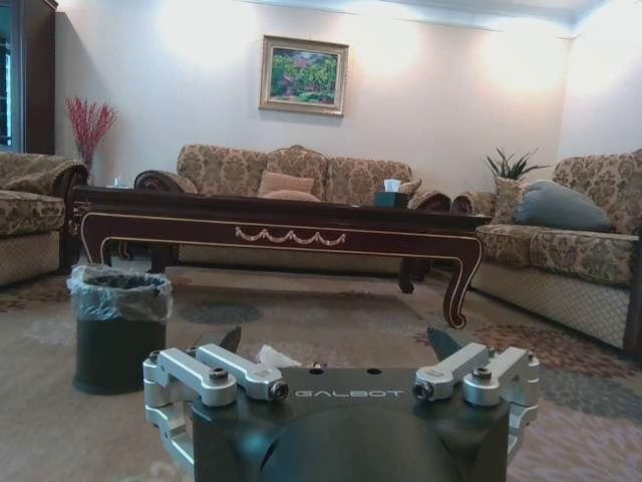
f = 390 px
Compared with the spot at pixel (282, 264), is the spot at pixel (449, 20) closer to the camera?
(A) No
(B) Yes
A

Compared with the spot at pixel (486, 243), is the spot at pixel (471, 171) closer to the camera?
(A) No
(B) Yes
A

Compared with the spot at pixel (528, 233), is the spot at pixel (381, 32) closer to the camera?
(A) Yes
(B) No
B

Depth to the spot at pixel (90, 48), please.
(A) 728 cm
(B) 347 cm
B

